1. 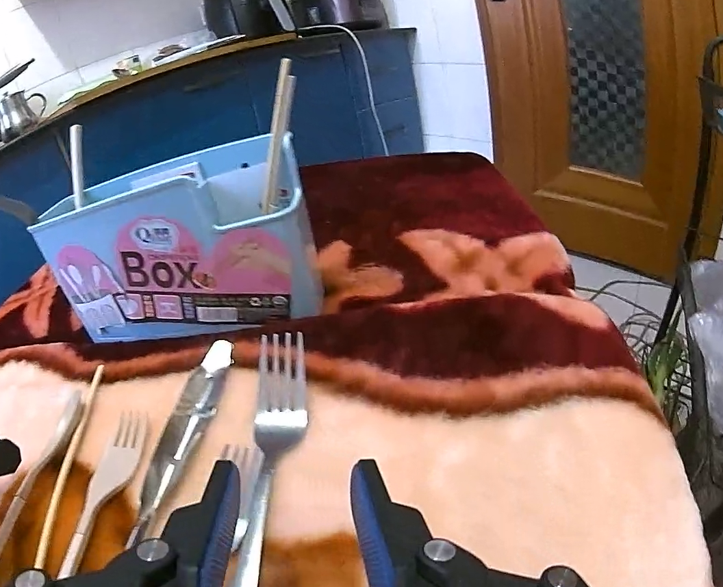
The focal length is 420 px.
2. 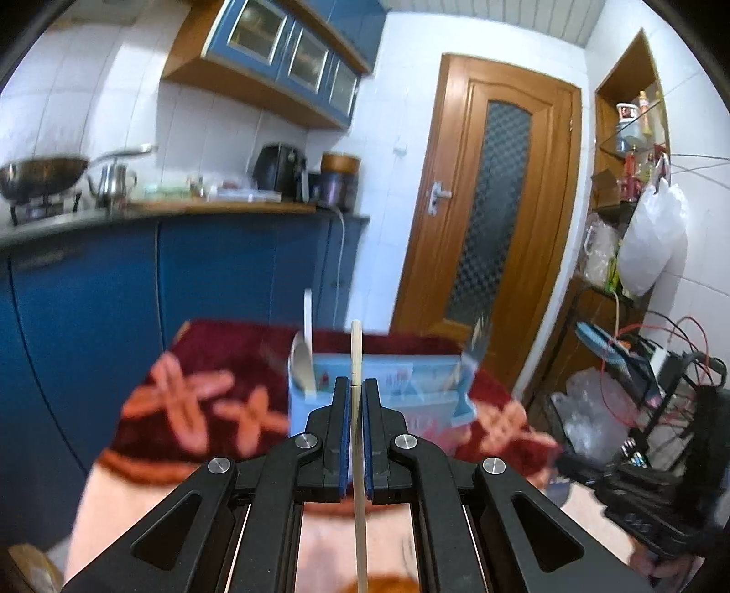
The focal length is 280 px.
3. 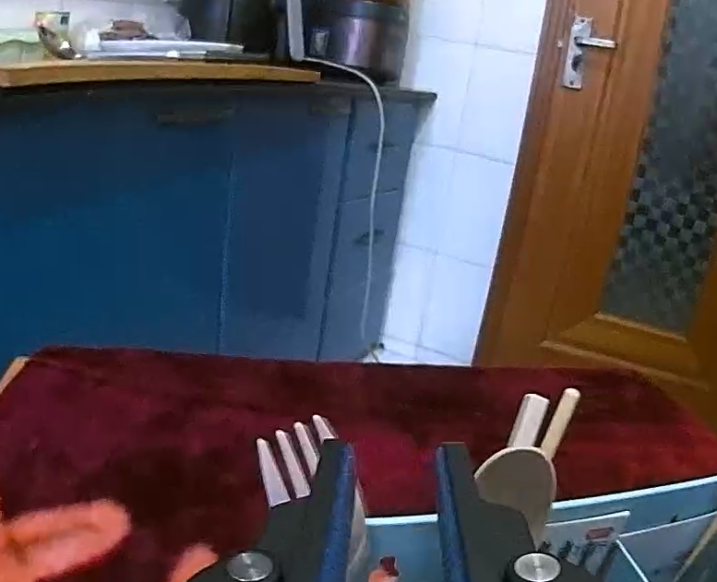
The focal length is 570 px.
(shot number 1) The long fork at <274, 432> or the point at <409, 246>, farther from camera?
the point at <409, 246>
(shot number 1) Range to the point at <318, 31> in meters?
around 1.179 meters
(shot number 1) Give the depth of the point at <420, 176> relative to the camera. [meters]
around 0.449 meters
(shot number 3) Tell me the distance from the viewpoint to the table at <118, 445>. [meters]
around 0.317 meters
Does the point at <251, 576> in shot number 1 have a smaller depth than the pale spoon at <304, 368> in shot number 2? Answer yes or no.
yes
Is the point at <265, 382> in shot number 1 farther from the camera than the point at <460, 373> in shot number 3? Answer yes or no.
no
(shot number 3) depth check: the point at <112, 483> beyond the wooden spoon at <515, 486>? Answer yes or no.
yes
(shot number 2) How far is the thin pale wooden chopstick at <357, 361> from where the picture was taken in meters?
around 0.124 meters
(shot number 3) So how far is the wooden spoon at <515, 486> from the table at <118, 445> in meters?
around 0.259 meters
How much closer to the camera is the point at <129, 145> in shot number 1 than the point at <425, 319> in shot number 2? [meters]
0.808 meters
